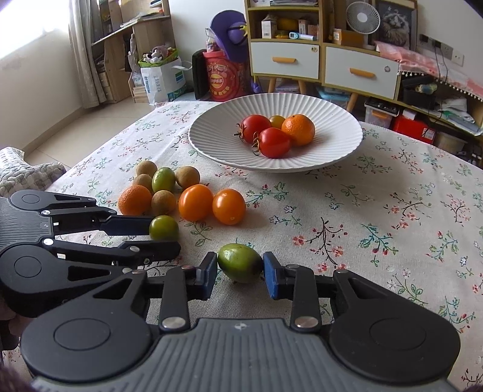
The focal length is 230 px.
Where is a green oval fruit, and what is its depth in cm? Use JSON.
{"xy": [239, 262], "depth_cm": 13.6}
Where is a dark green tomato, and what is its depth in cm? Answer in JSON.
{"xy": [163, 228], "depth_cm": 17.9}
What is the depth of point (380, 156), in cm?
26.0
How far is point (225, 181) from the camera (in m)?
0.239
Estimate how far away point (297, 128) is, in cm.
24.0
